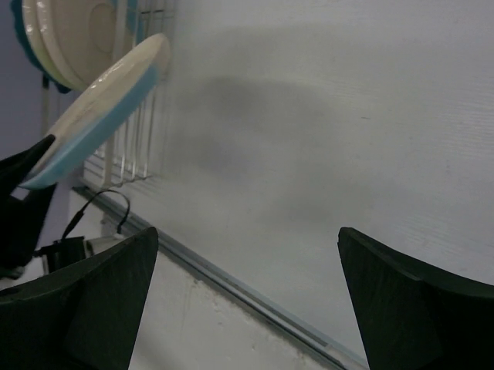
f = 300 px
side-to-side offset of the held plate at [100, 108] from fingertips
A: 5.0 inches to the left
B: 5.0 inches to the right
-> A
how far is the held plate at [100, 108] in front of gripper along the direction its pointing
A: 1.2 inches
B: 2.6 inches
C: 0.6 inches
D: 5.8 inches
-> D
